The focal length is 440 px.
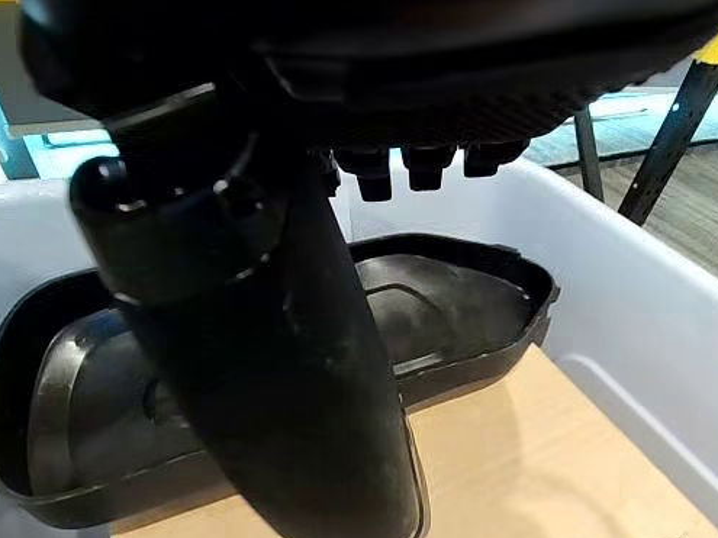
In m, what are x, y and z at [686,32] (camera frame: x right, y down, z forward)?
(0.037, -0.026, 0.048)

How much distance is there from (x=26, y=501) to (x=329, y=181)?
21.6 cm

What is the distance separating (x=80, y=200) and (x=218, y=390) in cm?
3.2

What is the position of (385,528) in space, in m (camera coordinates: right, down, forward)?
(0.006, 0.057, 0.091)

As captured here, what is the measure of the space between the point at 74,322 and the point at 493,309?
0.28 metres

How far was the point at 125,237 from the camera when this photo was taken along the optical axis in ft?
0.19

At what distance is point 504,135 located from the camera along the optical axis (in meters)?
0.07

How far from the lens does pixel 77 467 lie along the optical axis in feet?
0.75

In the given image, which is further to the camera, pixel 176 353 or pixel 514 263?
pixel 514 263

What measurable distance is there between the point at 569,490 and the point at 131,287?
0.840ft

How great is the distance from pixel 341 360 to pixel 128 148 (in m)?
0.04

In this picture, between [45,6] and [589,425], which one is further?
[589,425]

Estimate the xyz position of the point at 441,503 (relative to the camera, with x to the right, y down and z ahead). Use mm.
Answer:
(46, 128, 228)

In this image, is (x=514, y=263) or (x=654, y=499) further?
(x=514, y=263)

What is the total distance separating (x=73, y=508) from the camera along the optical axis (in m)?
0.20

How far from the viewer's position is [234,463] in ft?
0.25

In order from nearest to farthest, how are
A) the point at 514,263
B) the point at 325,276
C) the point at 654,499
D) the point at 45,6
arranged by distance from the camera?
the point at 45,6 → the point at 325,276 → the point at 654,499 → the point at 514,263

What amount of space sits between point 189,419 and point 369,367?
1.22 inches

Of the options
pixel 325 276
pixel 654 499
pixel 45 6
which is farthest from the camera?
pixel 654 499

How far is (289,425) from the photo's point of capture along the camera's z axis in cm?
7.1

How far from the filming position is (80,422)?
0.817 feet

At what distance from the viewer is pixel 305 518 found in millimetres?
84

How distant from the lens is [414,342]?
297 mm
